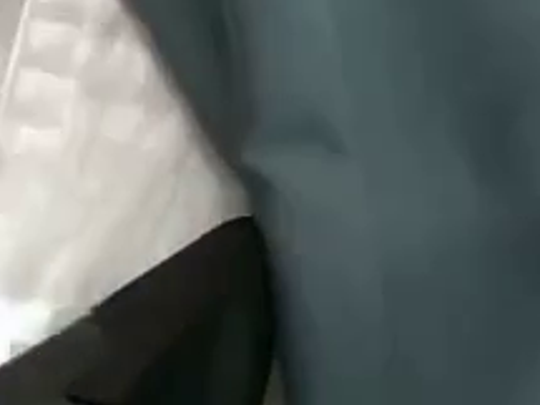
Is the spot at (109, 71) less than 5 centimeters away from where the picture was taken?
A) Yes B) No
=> B)
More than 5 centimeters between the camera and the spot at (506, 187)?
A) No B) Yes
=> B)
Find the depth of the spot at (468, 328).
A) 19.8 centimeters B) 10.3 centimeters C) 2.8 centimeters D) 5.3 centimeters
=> B)
